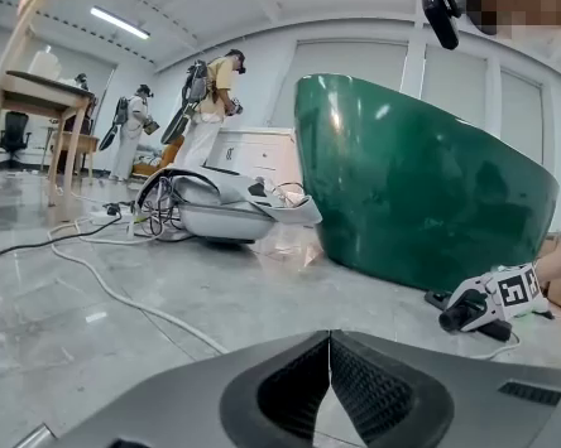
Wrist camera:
**Question:** How far from the camera would you say the point at (494, 216) is, in m?
**Answer:** approximately 0.355 meters

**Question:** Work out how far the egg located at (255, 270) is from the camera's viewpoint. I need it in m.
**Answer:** no egg in view

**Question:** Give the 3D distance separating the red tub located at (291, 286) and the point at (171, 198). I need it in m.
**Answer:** not found

**Question:** Is there a large green tub in view? True or false?
**Answer:** true

